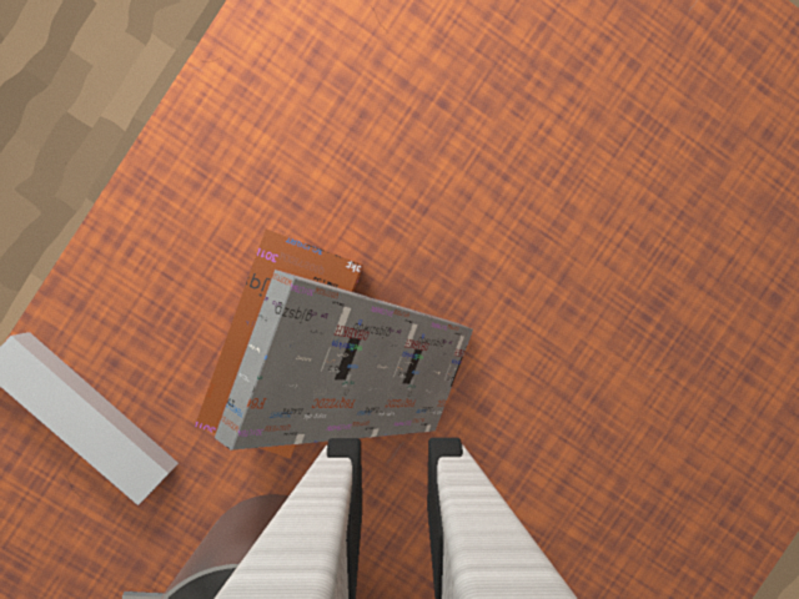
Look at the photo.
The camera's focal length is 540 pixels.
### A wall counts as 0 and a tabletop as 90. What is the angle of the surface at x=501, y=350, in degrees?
90

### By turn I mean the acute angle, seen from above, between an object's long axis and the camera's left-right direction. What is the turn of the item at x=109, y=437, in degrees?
44

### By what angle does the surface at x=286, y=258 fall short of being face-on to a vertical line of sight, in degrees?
0

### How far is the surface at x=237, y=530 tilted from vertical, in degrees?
3

